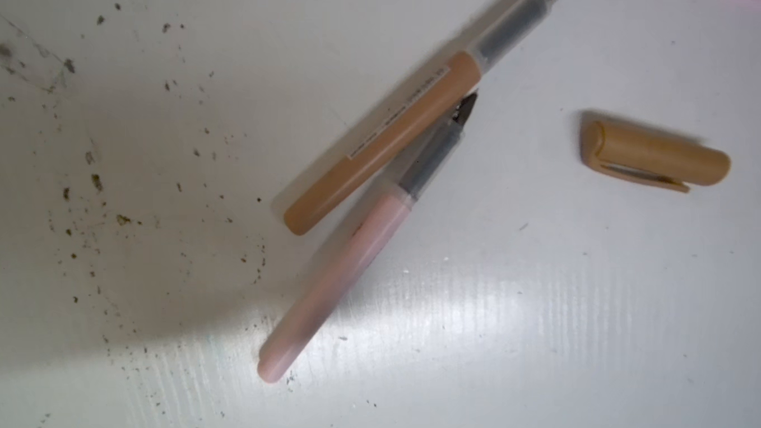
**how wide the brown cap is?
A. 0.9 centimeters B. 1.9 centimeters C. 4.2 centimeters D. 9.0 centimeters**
B.

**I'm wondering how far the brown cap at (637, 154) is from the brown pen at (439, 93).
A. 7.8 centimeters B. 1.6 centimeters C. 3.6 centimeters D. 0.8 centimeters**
A.

